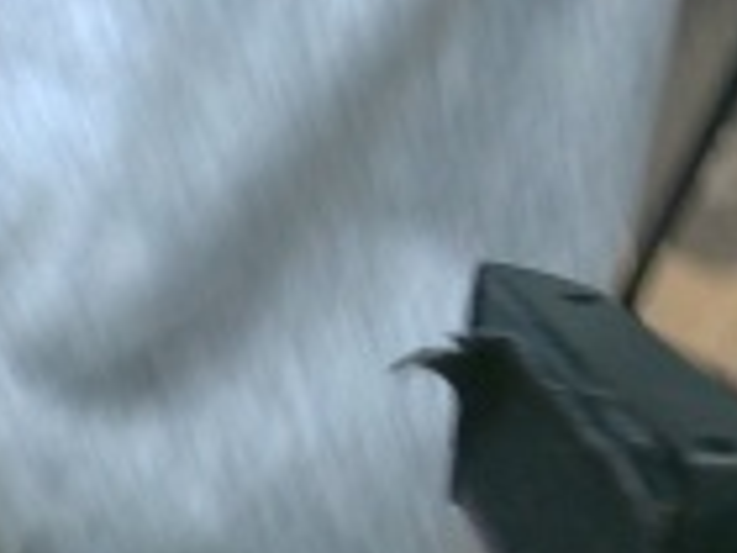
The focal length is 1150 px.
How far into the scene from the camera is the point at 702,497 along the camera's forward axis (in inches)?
3.06

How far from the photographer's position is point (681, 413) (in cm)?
8.4

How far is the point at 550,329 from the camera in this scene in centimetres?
10.0

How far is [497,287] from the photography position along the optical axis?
110mm
